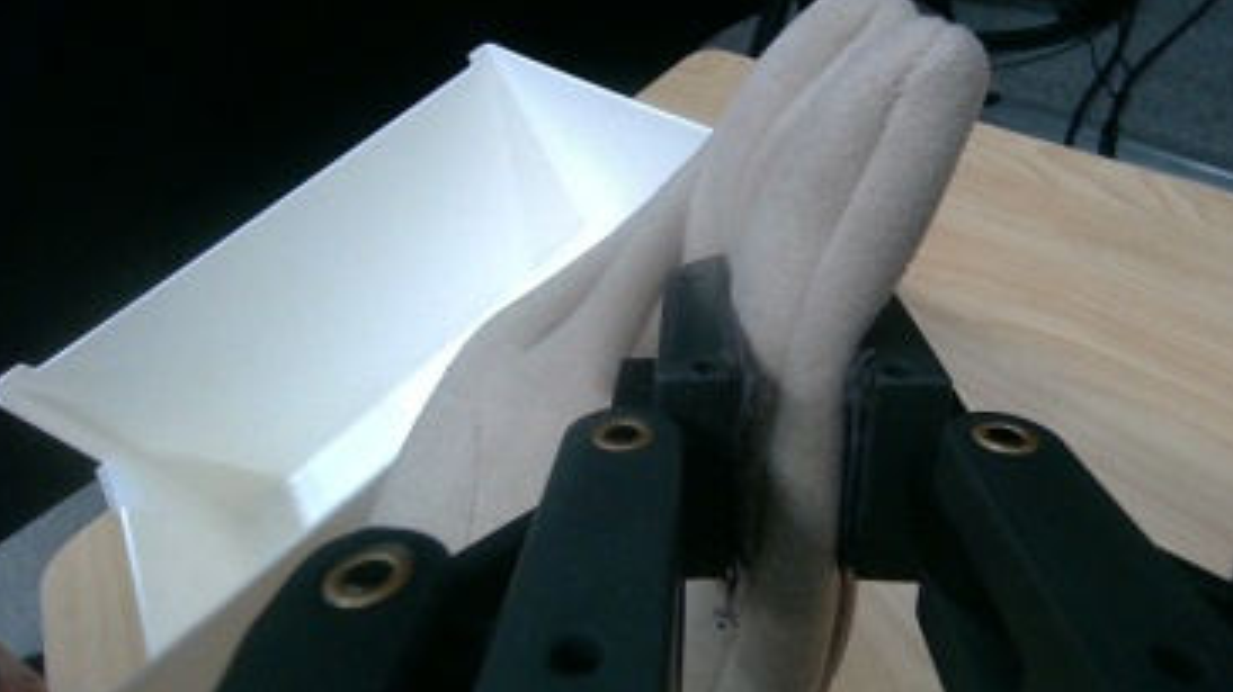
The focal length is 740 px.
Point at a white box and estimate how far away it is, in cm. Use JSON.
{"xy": [238, 396], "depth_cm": 40.0}
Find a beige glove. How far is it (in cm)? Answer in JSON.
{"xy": [805, 194], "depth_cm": 8.9}
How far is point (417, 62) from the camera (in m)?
0.89
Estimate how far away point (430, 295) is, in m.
0.45
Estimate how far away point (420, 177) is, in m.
0.42
